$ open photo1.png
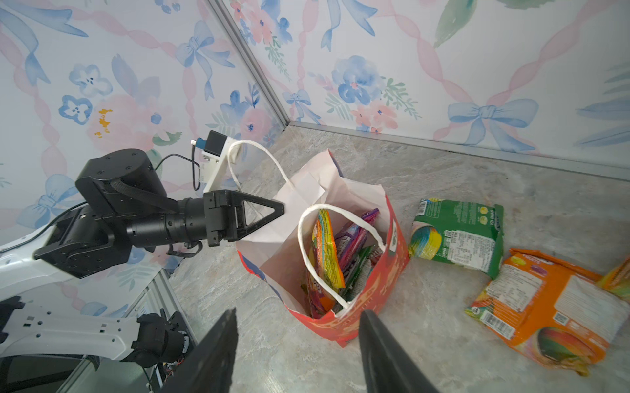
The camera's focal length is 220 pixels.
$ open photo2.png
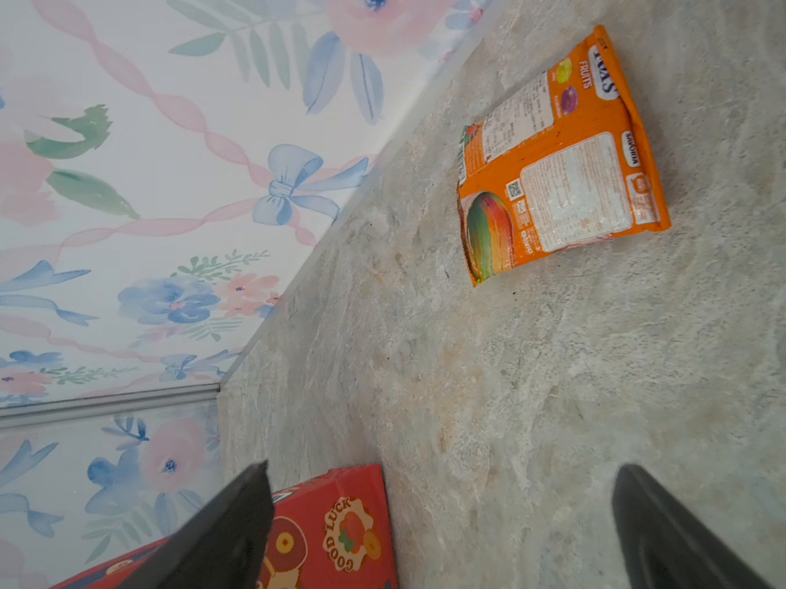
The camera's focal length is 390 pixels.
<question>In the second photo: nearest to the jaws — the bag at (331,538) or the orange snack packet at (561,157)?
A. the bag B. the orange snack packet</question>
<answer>B. the orange snack packet</answer>
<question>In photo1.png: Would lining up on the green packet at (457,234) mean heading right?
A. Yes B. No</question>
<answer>A. Yes</answer>
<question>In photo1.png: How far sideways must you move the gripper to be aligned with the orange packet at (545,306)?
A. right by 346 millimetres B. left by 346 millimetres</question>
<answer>A. right by 346 millimetres</answer>
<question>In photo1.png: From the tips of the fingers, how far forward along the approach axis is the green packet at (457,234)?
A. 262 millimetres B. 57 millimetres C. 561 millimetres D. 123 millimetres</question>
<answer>A. 262 millimetres</answer>
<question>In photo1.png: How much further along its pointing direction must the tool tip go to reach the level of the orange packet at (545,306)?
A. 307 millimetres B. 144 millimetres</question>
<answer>B. 144 millimetres</answer>
